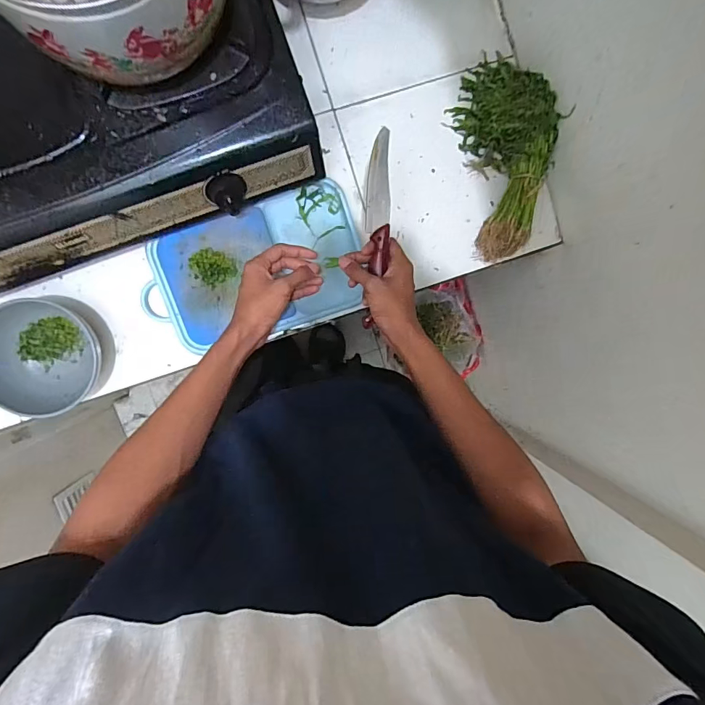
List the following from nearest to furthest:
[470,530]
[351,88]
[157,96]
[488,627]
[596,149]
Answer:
1. [488,627]
2. [470,530]
3. [157,96]
4. [596,149]
5. [351,88]

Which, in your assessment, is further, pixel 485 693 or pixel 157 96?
pixel 157 96

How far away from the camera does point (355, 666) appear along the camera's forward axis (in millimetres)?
203

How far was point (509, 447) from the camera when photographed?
0.454 meters

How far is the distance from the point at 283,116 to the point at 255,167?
0.073m

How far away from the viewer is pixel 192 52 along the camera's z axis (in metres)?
0.469

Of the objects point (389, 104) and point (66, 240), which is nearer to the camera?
point (66, 240)

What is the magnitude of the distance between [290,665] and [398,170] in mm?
647

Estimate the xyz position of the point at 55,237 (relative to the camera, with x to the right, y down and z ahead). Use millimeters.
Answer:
(-381, -148, 557)

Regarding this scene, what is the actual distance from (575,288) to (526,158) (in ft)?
0.725

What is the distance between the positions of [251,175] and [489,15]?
45.1cm

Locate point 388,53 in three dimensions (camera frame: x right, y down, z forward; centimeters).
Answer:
(5.4, -44.7, 64.8)

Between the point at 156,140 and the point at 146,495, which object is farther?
the point at 156,140

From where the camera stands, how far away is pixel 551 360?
2.766 ft

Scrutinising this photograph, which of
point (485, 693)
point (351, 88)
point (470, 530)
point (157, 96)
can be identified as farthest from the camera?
point (351, 88)

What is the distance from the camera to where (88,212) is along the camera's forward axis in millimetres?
547

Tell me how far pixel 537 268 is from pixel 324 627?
740mm

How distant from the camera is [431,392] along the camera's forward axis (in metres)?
0.499

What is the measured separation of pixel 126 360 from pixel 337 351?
2.828 ft

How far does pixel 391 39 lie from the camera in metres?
0.646

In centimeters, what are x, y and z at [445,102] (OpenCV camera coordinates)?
(14.4, -38.5, 66.8)

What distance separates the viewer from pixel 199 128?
0.536m

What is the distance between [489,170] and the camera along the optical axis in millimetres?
685
